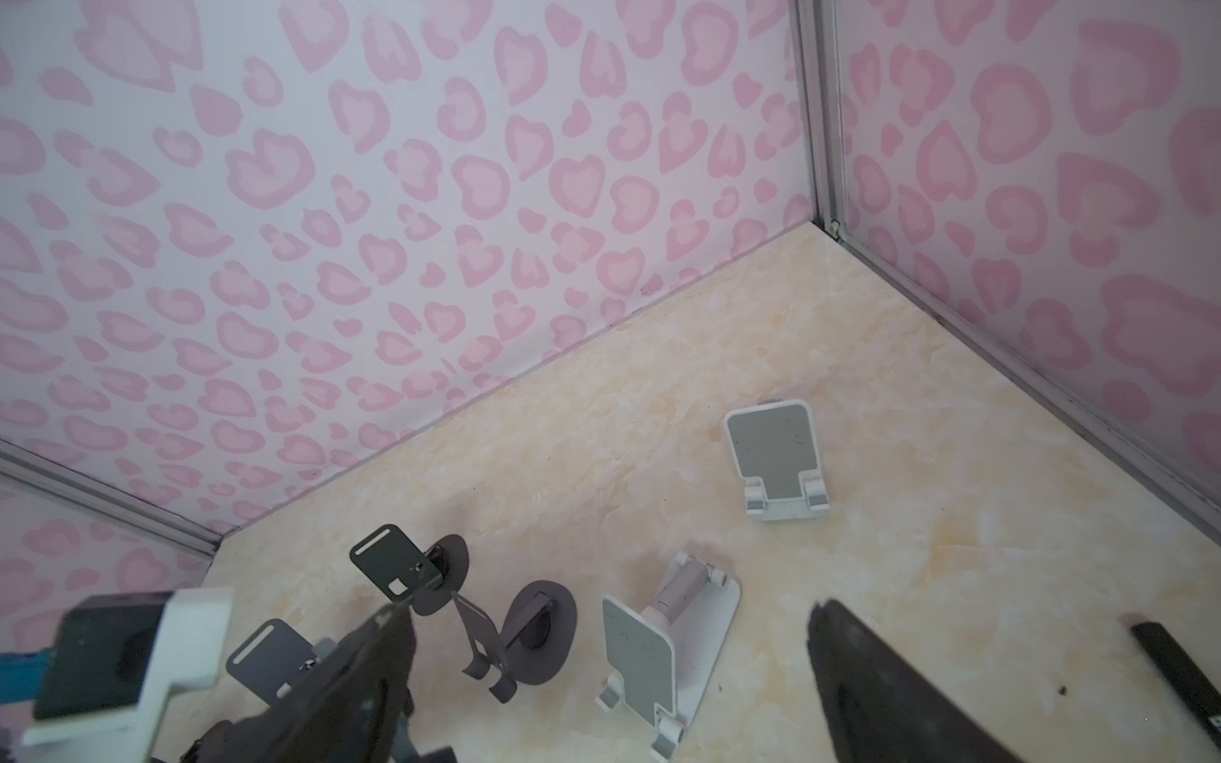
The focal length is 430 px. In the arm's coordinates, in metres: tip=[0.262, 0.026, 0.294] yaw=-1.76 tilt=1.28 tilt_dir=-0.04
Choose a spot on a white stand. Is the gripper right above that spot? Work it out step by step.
White stand: at (663, 650)
Spot straight below the gripper: (794, 758)
Gap right in the picture ≈ -0.055 m
Gap up in the picture ≈ 0.048 m
Picture right, in the arm's axes = (cos(yaw), sin(yaw)) = (cos(-1.76), sin(-1.76)) = (-0.188, -0.982)
Picture up, in the arm's axes = (-sin(yaw), cos(yaw)) = (0.982, -0.188)
Move = gap right × picture right + gap up × picture up = -0.055 × (-0.188, -0.982) + 0.048 × (0.982, -0.188) = (0.057, 0.045) m
Target = tip + move = (0.262, 0.026) + (0.057, 0.045) = (0.319, 0.071) m
Distance to move = √(0.057² + 0.045²) = 0.073 m
Lined up (within 0.02 m)? 0.073 ≥ 0.02, so no
